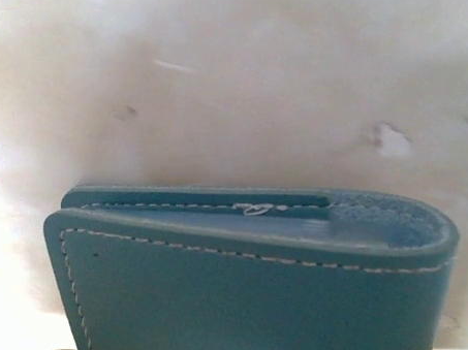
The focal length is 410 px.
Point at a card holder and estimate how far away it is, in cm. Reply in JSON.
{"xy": [255, 323], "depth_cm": 7.1}
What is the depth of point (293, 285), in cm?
6.5
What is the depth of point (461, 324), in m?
0.097
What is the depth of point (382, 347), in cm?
6.5
